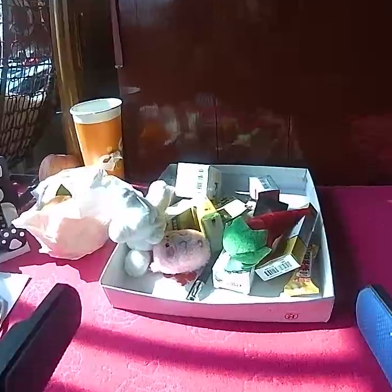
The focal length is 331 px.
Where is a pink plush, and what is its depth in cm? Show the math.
Location: (180, 250)
Edge pixels: (152, 253), (210, 253)
Span in pixels = 210 - 152 = 58 px
True span ≈ 7.0 cm
Distance from the camera = focal length * true span / span in pixels = 331 * 7.0 / 58 = 39.9 cm
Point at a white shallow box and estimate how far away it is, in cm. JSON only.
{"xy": [222, 307], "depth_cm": 31.6}
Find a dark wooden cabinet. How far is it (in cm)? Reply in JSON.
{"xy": [270, 40], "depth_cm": 48.8}
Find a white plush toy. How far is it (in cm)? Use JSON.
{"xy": [127, 213], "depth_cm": 36.6}
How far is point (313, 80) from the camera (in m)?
0.510
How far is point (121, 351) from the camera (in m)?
0.302
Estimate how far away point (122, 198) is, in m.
0.372
